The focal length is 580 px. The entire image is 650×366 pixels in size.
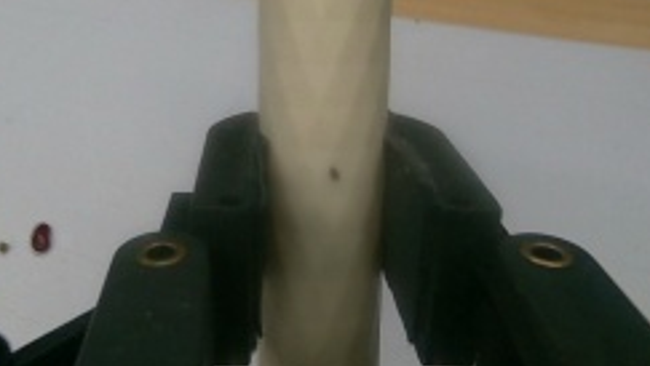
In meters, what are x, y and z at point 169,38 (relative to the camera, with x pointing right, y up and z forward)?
(-0.098, 0.091, 0.357)

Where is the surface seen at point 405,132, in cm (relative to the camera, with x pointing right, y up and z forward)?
(1.3, 0.8, 9.6)

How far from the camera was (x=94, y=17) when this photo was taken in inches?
14.75

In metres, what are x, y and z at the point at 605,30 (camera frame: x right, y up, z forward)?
(0.180, 0.099, 0.385)

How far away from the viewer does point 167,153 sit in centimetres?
29.3

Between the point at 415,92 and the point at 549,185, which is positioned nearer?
the point at 549,185

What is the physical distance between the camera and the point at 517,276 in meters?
0.071

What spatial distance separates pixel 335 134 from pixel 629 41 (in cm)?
35.6

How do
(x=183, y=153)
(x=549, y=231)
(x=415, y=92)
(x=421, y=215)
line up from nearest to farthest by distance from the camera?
(x=421, y=215) < (x=549, y=231) < (x=183, y=153) < (x=415, y=92)

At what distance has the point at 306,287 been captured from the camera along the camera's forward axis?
0.307ft

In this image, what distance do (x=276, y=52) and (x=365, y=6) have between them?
0.048 feet

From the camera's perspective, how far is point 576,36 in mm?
380

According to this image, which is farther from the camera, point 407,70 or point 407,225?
point 407,70

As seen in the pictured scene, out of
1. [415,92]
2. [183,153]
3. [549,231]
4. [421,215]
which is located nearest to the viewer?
[421,215]

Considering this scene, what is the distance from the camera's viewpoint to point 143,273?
6.8 cm

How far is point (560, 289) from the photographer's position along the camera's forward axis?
0.069 m

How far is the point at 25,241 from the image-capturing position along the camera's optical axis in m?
0.257

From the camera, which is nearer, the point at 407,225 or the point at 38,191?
the point at 407,225

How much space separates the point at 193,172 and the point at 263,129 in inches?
7.81

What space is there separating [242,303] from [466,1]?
1.223 feet

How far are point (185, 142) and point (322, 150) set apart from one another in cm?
22.1

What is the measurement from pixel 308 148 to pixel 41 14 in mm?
367

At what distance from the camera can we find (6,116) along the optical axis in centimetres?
31.2
